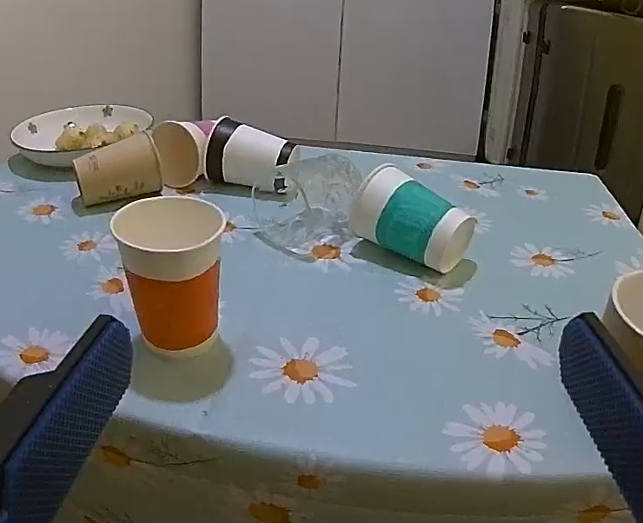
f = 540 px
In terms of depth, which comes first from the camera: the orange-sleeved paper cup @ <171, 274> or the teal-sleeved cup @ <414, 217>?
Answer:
the orange-sleeved paper cup
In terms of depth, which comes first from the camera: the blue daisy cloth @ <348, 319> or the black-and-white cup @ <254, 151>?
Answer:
the blue daisy cloth
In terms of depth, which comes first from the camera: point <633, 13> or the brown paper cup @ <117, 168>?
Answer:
the brown paper cup @ <117, 168>
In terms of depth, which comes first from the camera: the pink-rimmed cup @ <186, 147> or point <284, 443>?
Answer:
point <284, 443>
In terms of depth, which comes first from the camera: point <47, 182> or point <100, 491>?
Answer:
point <100, 491>
